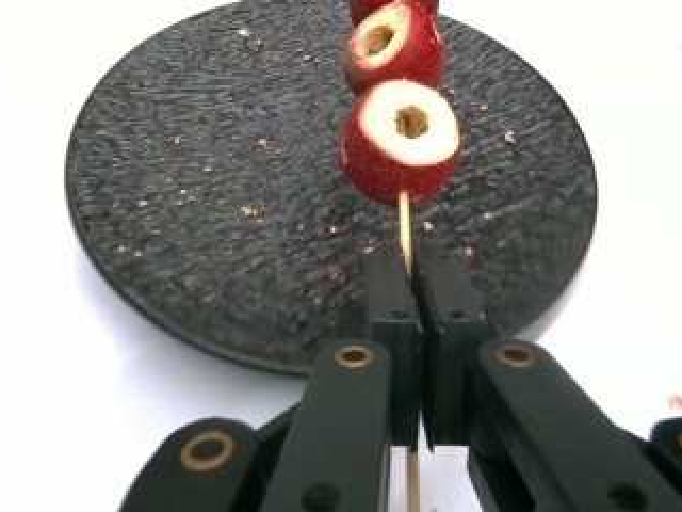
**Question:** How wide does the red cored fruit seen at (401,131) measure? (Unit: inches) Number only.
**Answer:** 1.0

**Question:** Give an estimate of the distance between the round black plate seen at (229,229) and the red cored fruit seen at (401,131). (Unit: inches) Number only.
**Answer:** 3.7

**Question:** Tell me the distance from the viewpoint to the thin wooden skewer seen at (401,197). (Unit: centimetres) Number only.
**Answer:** 9.9

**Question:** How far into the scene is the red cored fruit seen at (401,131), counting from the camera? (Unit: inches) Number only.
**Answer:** 3.8

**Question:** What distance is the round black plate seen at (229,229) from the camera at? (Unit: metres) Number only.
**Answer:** 0.170

